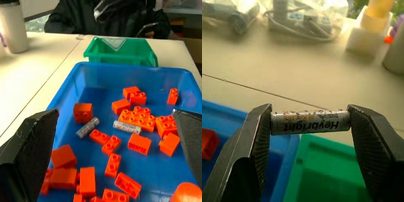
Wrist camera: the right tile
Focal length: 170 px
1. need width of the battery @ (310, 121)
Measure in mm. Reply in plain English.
Around 13 mm across.
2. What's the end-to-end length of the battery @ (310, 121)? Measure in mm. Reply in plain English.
Maybe 46 mm.
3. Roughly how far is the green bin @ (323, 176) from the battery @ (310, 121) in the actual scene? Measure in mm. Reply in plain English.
119 mm
